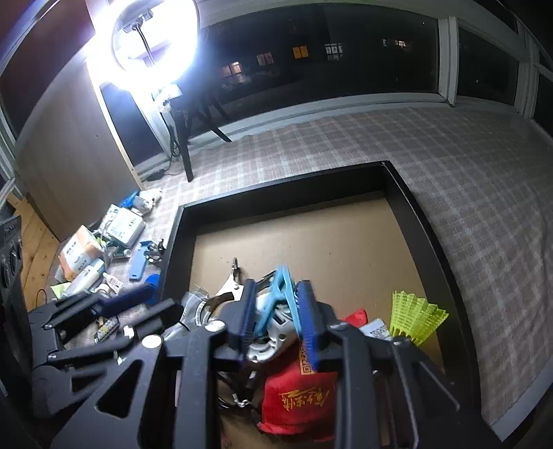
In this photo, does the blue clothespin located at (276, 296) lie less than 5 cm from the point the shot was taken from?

No.

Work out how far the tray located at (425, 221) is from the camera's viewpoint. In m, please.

0.188 m.

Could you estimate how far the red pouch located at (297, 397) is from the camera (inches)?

5.0 in.

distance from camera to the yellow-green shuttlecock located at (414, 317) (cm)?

13.8 cm.

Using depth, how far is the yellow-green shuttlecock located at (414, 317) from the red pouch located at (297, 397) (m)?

0.114 m.

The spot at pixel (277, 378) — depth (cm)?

14.3 cm.

